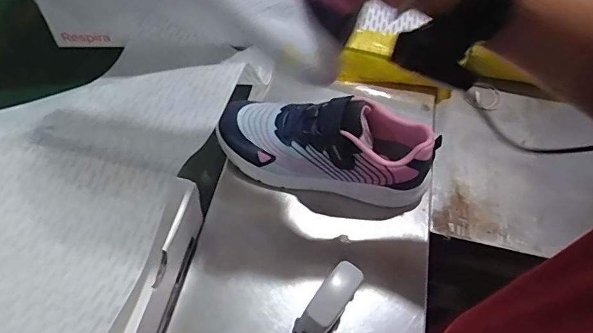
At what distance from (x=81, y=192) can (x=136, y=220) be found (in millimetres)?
64

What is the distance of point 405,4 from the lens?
33.6 cm

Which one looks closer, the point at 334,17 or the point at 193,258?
the point at 334,17

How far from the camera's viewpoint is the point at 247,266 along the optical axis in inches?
19.54

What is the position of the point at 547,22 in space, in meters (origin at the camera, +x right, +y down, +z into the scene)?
(0.187, -0.107, 0.326)

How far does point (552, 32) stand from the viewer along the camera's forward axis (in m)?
0.328

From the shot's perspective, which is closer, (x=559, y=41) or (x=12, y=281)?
(x=559, y=41)

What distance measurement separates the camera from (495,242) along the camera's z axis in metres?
0.552

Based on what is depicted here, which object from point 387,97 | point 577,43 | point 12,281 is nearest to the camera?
point 577,43

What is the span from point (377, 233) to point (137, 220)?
28.0 centimetres

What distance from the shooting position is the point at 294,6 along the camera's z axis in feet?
1.102

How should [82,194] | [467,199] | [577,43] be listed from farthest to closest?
[467,199] → [82,194] → [577,43]

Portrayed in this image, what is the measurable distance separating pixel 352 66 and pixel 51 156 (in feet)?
1.380

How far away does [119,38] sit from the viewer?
0.695 meters

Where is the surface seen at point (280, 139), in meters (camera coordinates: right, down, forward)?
(-0.019, -0.032, 0.520)

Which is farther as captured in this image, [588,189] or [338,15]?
[588,189]

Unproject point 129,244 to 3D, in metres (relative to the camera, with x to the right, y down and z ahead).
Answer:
(-0.169, 0.079, 0.445)

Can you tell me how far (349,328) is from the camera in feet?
1.530

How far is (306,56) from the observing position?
0.353 meters

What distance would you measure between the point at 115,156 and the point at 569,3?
0.428 meters

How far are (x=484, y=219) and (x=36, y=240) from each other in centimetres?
51.8

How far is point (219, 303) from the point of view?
474 mm

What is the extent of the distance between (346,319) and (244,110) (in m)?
0.275
